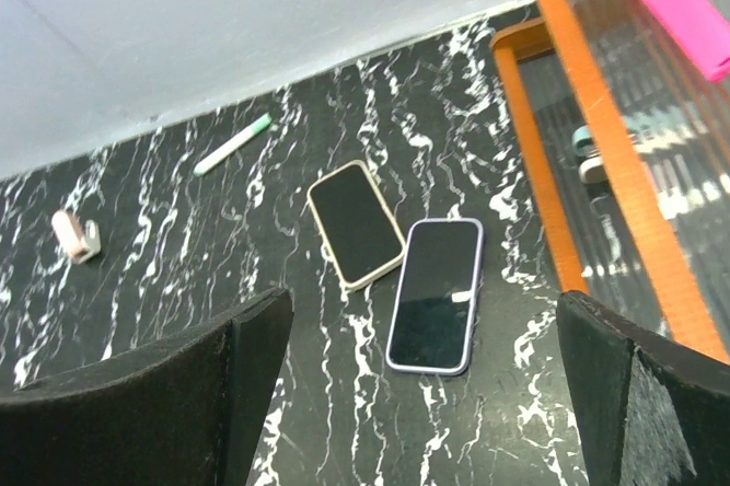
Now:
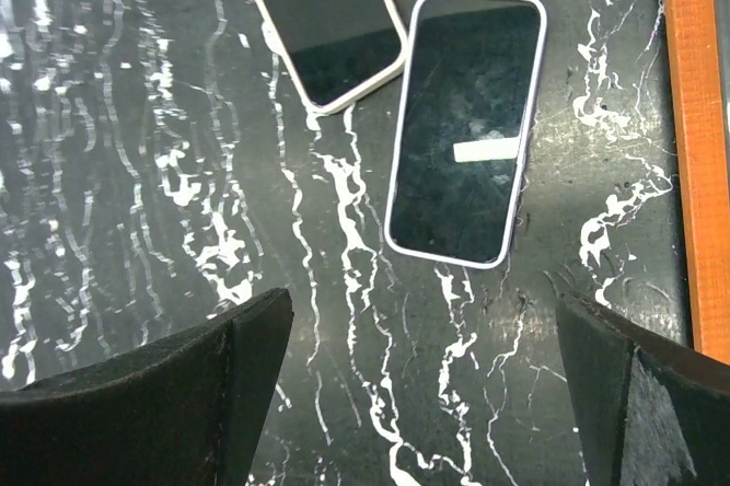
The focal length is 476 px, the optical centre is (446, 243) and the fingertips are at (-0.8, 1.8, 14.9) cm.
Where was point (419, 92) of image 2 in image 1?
[412, 269]
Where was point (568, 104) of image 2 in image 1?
[499, 273]
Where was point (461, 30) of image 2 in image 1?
[436, 237]
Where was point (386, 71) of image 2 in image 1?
[392, 261]
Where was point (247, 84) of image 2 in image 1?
[306, 278]
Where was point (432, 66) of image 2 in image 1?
[419, 256]
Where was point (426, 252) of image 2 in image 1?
[413, 366]
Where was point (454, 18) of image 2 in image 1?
[432, 232]
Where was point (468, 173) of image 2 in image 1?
[441, 312]
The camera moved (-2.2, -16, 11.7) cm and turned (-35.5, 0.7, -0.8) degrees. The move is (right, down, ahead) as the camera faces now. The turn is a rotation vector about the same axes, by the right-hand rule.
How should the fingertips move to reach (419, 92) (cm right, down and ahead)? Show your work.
Match in image 1: (412, 269)
Lens distortion: small
With the camera's turn undone = (412, 269) rotated by (35.5, -0.7, 0.8) degrees = (401, -60)
Disparity in y = -60 − 92 = -152 px
Pixels from centre = -60 − 243 = -303 px
Depth = (focal length × move down − pixels from centre × move ahead) / disparity = (476 × (-16) − (-303) × 11.7) / (-152) = (-7616 − (-3545.1)) / (-152) = -4070.9 / (-152) = 26.8 cm
Right of the camera = (x − centre x) × depth / focal length = (419 − 446) × 26.8 / 476 = -1.5 cm
Down from the camera = (y − centre y) × depth / focal length = (92 − 243) × 26.8 / 476 = -8.5 cm
Offset = (right, down, depth) − fingertips = (-1.5, -8.5, 26.8) − (-0.8, 1.8, 14.9) = (-0.7, -10.3, 11.9) cm
Is that point where the fingertips would close? no
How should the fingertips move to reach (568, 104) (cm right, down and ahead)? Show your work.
Match in image 1: (499, 273)
Lens distortion: small
With the camera's turn undone = (499, 273) rotated by (35.5, -0.7, 0.8) degrees = (504, -52)
Disparity in y = -52 − 104 = -156 px
Pixels from centre = -52 − 243 = -295 px
Depth = (focal length × move down − pixels from centre × move ahead) / disparity = (476 × (-16) − (-295) × 11.7) / (-156) = (-7616 − (-3451.5)) / (-156) = -4164.5 / (-156) = 26.7 cm
Right of the camera = (x − centre x) × depth / focal length = (568 − 446) × 26.7 / 476 = 6.8 cm
Down from the camera = (y − centre y) × depth / focal length = (104 − 243) × 26.7 / 476 = -7.8 cm
Offset = (right, down, depth) − fingertips = (6.8, -7.8, 26.7) − (-0.8, 1.8, 14.9) = (7.6, -9.6, 11.8) cm
Is that point where the fingertips would close? no
